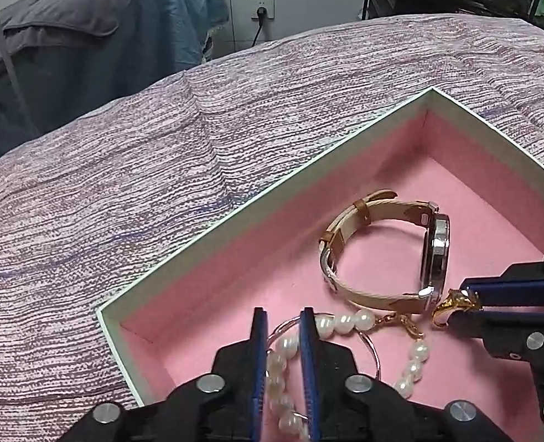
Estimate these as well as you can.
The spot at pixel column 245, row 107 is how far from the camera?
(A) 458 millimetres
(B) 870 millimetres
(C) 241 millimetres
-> C
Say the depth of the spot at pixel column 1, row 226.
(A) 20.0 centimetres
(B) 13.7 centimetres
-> A
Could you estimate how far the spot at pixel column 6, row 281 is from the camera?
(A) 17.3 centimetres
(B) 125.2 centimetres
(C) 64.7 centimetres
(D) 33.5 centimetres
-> A
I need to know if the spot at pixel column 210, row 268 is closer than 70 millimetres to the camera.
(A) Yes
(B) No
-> B
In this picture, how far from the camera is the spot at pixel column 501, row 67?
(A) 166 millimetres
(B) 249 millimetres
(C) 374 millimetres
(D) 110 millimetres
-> B
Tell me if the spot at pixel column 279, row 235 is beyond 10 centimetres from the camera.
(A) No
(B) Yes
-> B
